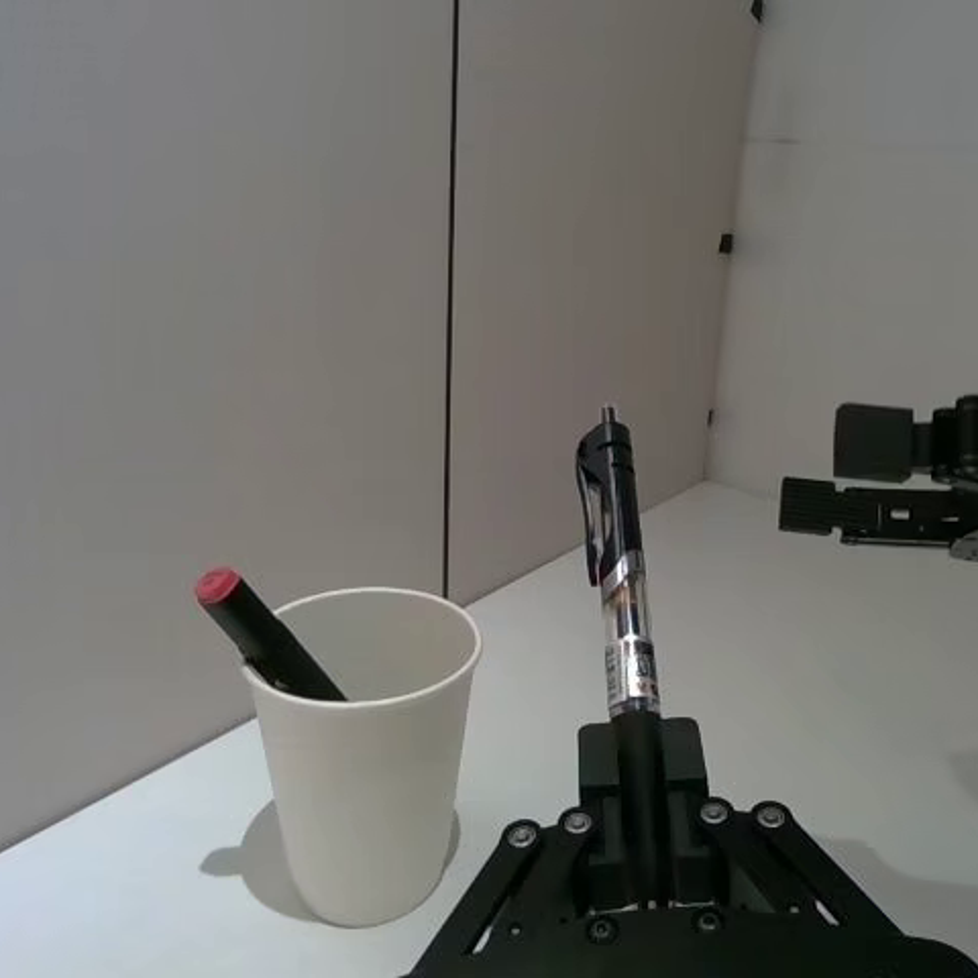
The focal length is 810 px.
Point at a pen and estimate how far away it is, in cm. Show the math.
Pixel: (272, 650)
Edges: (247, 663), (286, 627)
Apparent size = √((286 − 247)² + (663 − 627)²) = 53 px
Physical size ≈ 1.8 cm
Depth = focal length × physical size ÷ apparent size = 810 × 1.8 ÷ 53 = 27.5 cm
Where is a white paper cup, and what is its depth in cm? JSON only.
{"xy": [367, 765], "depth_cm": 28.0}
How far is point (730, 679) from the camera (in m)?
0.512
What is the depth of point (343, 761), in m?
0.276
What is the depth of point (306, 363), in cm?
40.6
